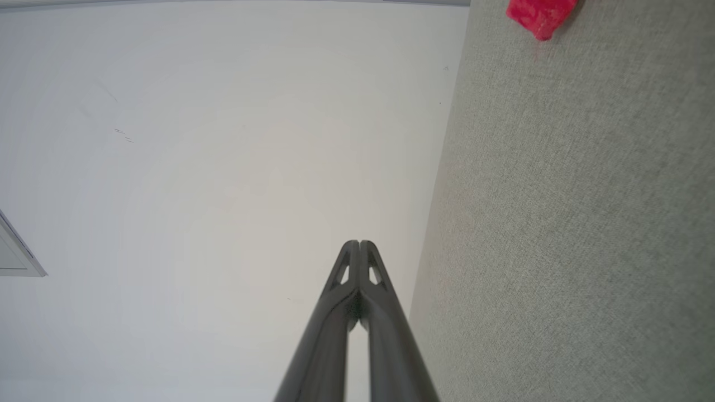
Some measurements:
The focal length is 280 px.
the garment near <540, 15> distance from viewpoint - 15.0 cm.
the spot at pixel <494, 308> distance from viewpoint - 23.1 cm.
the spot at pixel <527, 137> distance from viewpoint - 19.1 cm.
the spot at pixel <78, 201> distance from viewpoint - 55.9 cm.
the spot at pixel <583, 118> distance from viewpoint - 14.6 cm.
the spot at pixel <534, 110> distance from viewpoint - 18.5 cm.
